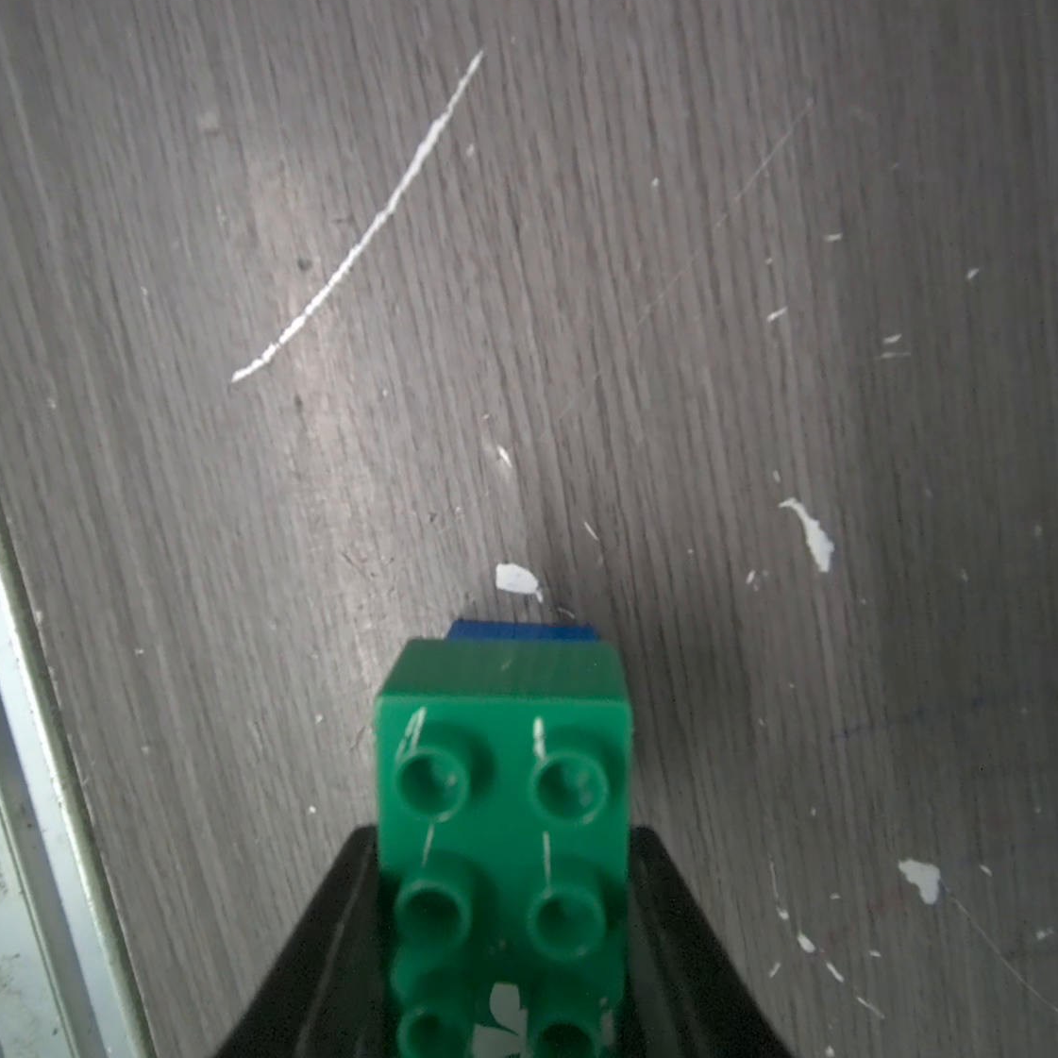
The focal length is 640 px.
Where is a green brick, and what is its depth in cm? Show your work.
Location: (501, 721)
Endpoints: (379, 848), (628, 848)
Size in the image = 628 − 379 = 249 px
Physical size ≈ 3.0 cm
Distance = focal length × physical size / size in the image = 640 × 3.0 / 249 = 7.7 cm
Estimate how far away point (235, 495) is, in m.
0.141
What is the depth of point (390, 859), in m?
0.078
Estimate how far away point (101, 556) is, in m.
0.147
